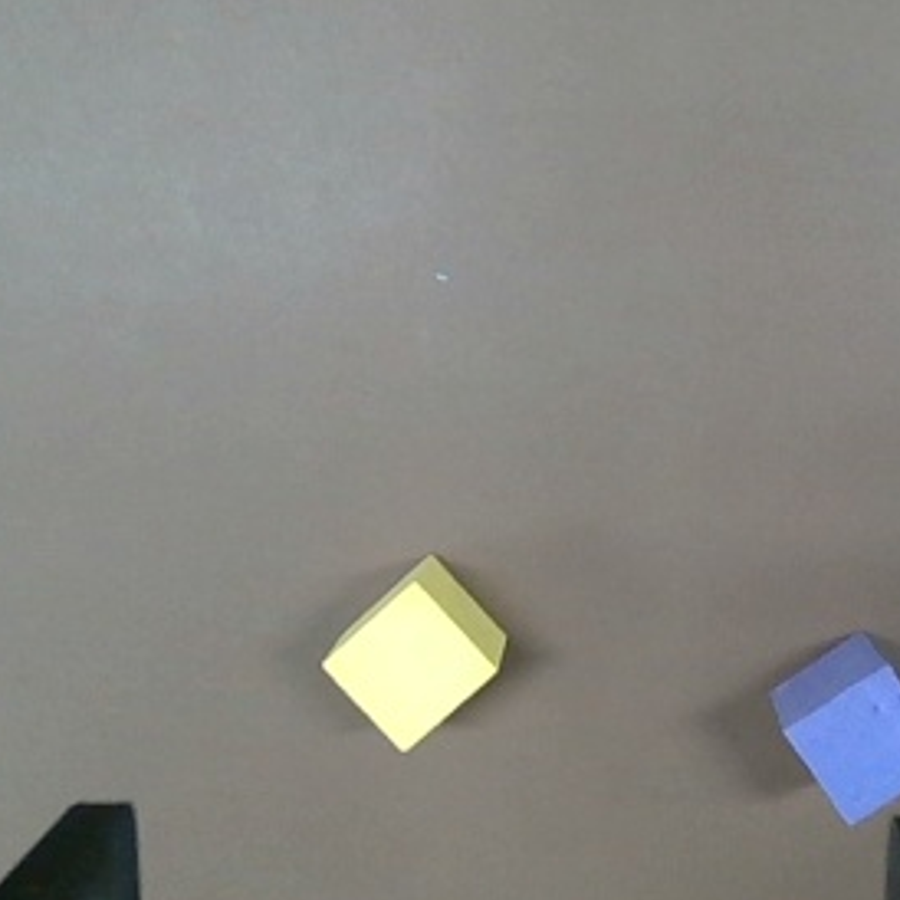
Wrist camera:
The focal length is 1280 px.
If the yellow block @ (x=422, y=648) tows the purple block @ (x=852, y=714) behind it, which way is the pair heading in the image, left or right?
A. left
B. right
-> A.
If the purple block @ (x=852, y=714) and the yellow block @ (x=422, y=648) swapped places, which one would move rightward in the picture, the yellow block @ (x=422, y=648) or the purple block @ (x=852, y=714)?
A. the purple block
B. the yellow block
-> B.
